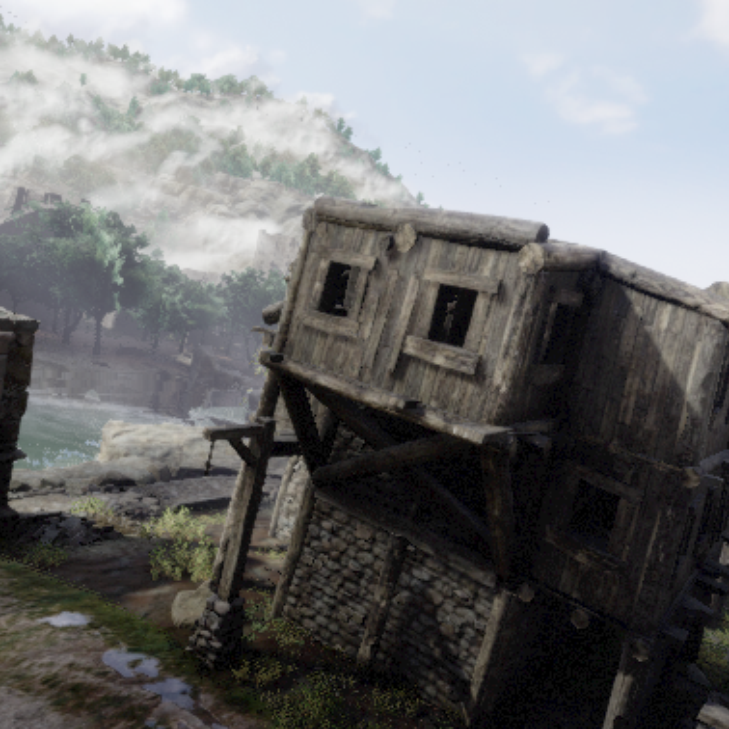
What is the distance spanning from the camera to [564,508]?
10.4 m

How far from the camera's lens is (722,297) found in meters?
9.30

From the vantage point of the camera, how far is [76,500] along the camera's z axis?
21283 mm

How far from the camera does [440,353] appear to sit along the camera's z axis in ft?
30.9

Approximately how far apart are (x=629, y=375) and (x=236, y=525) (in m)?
7.55

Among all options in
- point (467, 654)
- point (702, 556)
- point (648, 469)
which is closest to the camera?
point (648, 469)

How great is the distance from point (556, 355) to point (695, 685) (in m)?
11.6

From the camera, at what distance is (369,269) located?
10.5m

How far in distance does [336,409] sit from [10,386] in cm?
1050

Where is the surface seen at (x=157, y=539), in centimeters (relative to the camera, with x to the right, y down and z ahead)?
(-618, 528, 1896)

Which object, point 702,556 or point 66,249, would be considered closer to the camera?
point 702,556

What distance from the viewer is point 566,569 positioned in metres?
10.3

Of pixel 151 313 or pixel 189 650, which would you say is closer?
pixel 189 650

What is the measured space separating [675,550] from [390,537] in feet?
17.1

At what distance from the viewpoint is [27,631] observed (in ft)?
38.3

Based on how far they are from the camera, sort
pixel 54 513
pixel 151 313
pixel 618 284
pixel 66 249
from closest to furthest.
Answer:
1. pixel 618 284
2. pixel 54 513
3. pixel 66 249
4. pixel 151 313

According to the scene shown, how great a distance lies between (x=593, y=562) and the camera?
32.8ft

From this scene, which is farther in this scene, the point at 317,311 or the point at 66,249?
the point at 66,249

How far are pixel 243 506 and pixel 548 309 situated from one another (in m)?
6.55

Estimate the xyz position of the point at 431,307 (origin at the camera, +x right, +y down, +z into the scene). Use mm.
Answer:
(1080, -889, 9683)

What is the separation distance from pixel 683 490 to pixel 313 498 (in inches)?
296

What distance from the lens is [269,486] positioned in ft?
89.4

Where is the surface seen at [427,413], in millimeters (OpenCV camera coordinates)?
(997, 763, 9448)
